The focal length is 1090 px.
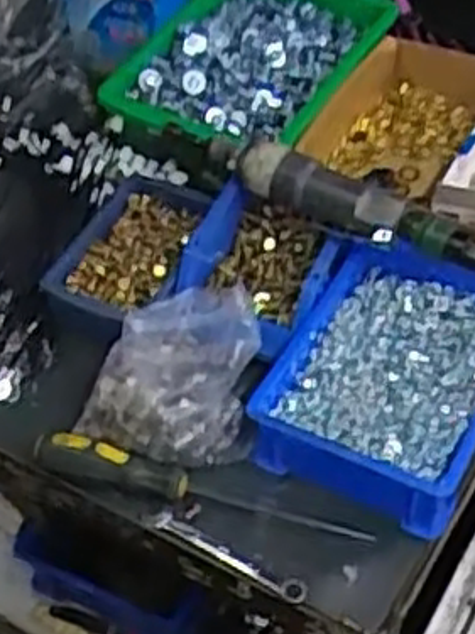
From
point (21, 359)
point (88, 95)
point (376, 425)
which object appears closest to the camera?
point (376, 425)

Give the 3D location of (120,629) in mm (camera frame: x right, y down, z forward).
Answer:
(-121, 325, 1104)

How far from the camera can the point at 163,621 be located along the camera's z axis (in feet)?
3.460

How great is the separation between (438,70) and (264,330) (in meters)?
0.326

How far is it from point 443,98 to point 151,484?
46.8 cm

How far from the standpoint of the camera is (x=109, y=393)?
0.754 meters

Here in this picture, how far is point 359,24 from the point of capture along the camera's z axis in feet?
3.282

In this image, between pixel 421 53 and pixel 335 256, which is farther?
pixel 421 53

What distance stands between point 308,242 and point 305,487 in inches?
7.73

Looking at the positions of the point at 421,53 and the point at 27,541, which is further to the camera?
the point at 27,541

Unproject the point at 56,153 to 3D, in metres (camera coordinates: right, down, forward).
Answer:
(-0.160, -0.144, 0.971)

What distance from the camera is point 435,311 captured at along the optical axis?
794 millimetres

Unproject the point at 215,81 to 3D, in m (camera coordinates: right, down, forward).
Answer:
(-0.019, -0.200, 0.949)

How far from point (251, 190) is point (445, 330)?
7.33 inches

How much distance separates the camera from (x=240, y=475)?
76.6cm

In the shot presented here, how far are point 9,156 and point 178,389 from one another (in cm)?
33.4

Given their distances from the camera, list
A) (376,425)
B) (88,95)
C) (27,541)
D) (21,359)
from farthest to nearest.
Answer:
(27,541)
(88,95)
(21,359)
(376,425)

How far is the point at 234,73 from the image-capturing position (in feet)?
3.151

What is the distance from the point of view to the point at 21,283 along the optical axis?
0.844m

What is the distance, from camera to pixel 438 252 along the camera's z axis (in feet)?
2.546

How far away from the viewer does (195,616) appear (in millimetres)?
1036

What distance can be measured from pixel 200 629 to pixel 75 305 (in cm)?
39.8
